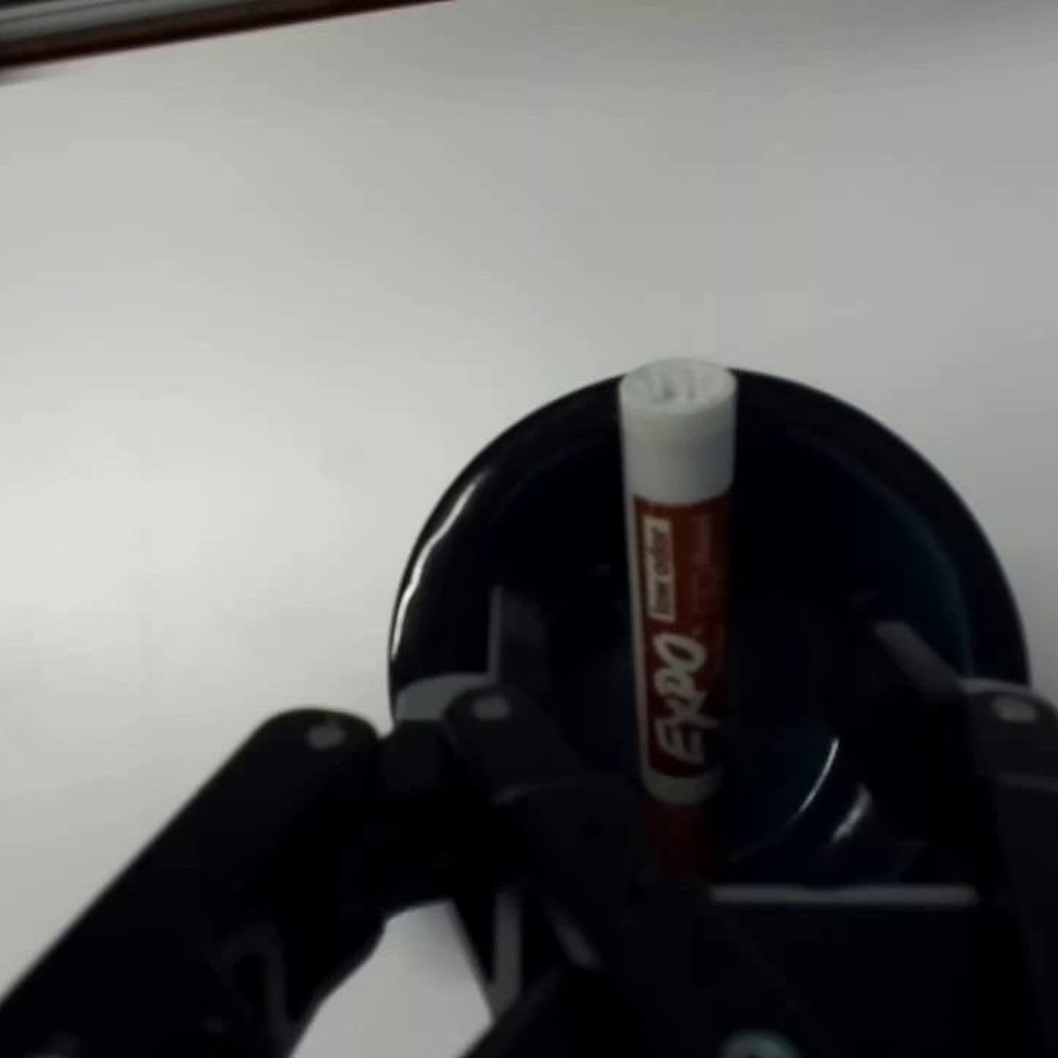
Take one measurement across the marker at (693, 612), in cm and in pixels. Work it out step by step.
True size ≈ 1.7 cm
Opposite edges: (631, 612), (728, 612)
Apparent size = 728 - 631 = 97 px
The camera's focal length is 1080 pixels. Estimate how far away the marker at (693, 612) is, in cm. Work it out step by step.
Depth = focal length * true size / apparent size = 1080 * 1.7 / 97 = 18.9 cm
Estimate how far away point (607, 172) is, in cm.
29.3
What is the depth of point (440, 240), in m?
0.294
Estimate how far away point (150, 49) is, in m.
0.316
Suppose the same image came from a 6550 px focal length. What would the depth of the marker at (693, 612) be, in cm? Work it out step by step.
Depth = focal length * true size / apparent size = 6550 * 1.7 / 97 = 114.8 cm
